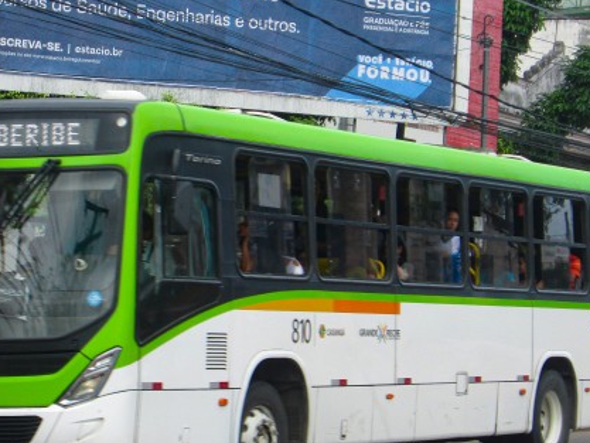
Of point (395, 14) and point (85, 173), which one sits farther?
point (395, 14)

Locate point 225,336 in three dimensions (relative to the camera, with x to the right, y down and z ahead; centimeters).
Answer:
(-51, 85, 1179)

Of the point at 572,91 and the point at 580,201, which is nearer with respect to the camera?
the point at 580,201

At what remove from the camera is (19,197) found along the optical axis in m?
11.1

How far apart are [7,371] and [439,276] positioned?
16.7 ft

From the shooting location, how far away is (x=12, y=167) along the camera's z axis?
1125cm

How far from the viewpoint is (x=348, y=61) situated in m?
28.3

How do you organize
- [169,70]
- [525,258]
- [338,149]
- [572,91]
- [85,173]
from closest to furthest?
[85,173], [338,149], [525,258], [169,70], [572,91]

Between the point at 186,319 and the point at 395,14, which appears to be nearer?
the point at 186,319

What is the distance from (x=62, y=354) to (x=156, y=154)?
1.59m

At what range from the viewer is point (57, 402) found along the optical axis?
35.0 ft

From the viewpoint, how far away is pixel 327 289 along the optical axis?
13053 millimetres

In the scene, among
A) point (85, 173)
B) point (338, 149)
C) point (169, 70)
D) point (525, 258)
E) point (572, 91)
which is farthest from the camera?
point (572, 91)

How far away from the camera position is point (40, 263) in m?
10.9

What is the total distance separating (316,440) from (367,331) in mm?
1181

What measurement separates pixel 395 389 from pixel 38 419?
4.14 meters

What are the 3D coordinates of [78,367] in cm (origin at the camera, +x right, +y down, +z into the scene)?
(-146, 98, 1068)

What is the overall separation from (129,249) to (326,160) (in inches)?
110

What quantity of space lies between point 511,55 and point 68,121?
30629mm

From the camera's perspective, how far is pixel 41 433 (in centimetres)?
1065

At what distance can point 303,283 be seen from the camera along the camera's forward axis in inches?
501

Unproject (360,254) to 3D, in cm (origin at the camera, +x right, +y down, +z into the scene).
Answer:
(55, 28, 1355)

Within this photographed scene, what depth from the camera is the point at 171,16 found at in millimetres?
26862
